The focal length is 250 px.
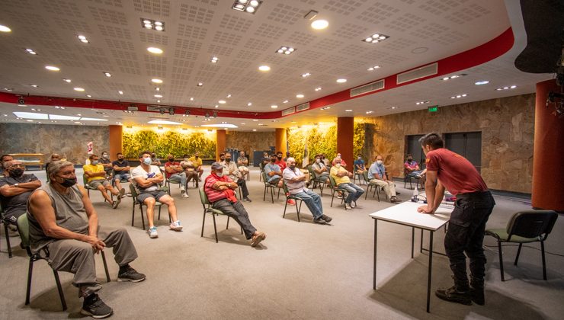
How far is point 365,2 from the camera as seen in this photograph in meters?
3.47

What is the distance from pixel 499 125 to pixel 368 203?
19.9 ft

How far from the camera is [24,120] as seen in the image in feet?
54.0

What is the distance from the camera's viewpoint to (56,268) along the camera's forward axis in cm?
223

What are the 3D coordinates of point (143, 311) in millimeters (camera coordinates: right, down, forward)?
(-1279, 1399, 2334)

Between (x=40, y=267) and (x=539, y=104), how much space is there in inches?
399

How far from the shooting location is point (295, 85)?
8.10 metres

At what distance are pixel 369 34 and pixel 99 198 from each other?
826 cm

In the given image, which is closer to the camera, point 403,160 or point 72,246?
point 72,246

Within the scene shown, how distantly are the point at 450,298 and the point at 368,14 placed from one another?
3.80 meters

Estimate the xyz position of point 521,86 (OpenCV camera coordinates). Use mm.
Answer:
(6587, -2021, 6938)

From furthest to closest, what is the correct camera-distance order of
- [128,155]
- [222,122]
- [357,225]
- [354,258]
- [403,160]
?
[128,155] > [222,122] > [403,160] > [357,225] > [354,258]

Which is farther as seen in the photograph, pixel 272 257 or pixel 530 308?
pixel 272 257

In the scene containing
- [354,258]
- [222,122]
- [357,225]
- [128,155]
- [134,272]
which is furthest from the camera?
[128,155]

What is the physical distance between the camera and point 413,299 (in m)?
2.55

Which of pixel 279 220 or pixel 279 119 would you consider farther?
pixel 279 119

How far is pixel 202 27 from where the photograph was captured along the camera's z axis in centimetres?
417

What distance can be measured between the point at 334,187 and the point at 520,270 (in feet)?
12.8

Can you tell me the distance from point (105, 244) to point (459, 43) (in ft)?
21.4

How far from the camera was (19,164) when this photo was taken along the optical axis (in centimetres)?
403

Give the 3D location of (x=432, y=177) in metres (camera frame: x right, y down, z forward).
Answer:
(1.55, 0.18, 2.60)

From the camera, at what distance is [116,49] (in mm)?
5105

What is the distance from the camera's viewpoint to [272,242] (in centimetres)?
409
